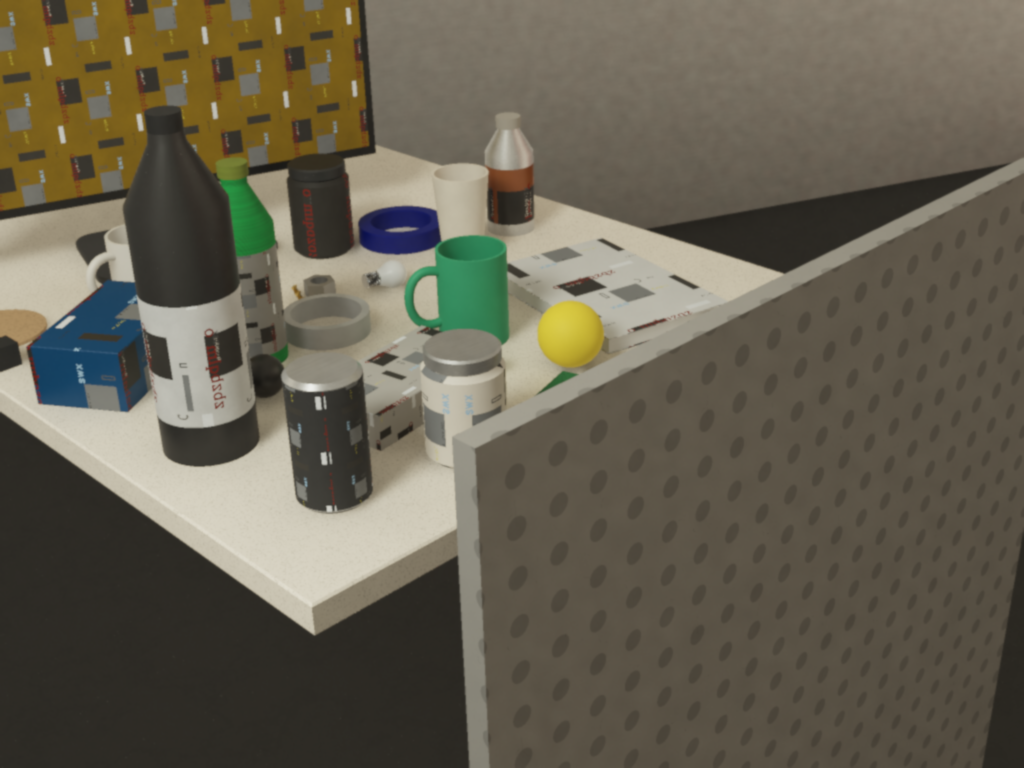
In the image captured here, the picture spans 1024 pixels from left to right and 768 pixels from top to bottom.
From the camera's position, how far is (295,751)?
223.5 cm

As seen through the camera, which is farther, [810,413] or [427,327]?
[427,327]

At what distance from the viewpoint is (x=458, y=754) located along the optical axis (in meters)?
2.219

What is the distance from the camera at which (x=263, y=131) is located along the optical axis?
1.674 metres

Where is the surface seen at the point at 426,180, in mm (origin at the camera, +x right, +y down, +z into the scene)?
(-119, -282, 1891)

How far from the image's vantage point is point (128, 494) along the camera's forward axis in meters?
1.211

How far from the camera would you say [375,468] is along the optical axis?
3.950 feet

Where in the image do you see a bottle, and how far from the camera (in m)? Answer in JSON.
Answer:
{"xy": [509, 179], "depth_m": 1.659}

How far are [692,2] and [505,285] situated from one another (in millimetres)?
2867

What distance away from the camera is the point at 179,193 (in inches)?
43.67

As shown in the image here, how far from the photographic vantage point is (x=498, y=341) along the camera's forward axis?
1179 millimetres

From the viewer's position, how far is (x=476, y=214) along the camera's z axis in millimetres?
1590

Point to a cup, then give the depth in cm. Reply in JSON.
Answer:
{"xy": [460, 199], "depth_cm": 157.3}

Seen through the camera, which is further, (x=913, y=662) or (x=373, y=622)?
(x=373, y=622)

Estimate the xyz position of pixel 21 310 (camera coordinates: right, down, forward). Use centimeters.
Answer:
(-54.7, -8.2, 152.1)

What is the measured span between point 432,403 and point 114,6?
685mm

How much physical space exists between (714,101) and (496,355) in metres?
3.209

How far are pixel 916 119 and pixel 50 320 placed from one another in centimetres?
363.0

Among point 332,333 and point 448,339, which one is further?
point 332,333
